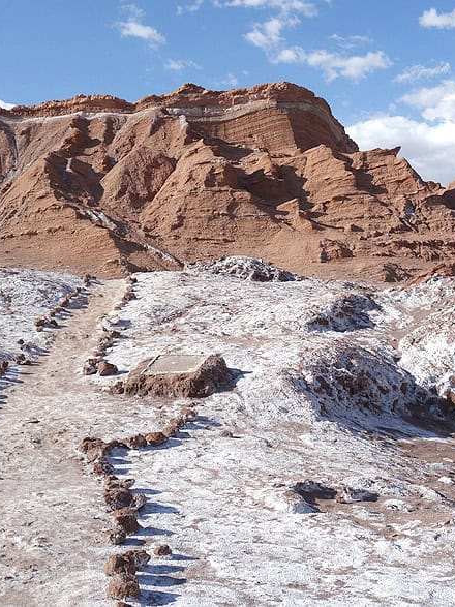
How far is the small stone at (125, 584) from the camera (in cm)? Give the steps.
Opposite edges: (105, 587), (139, 587)
Actual span: about 33.6 cm
Span in pixels = 139 - 105 = 34 px
Focal length: about 680 px
Distance from the camera = focal length * actual span / span in pixels = 680 * 33.6 / 34 = 672.0 cm
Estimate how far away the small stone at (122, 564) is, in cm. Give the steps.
Opposite edges: (104, 567), (136, 567)
Actual span: about 34.7 cm
Span in pixels = 136 - 104 = 32 px
Distance from the camera = focal length * actual span / span in pixels = 680 * 34.7 / 32 = 737.4 cm
